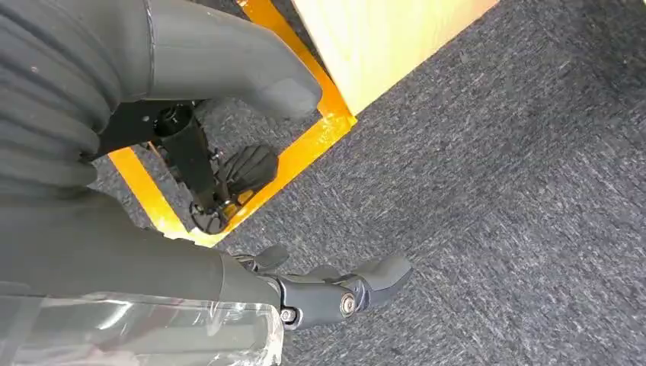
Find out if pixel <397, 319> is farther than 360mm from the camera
yes
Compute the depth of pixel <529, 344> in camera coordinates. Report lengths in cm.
58cm
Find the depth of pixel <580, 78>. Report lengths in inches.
23in
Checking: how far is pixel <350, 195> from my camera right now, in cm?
65cm
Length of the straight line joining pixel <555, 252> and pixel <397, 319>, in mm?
308mm
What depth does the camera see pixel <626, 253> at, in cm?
56cm
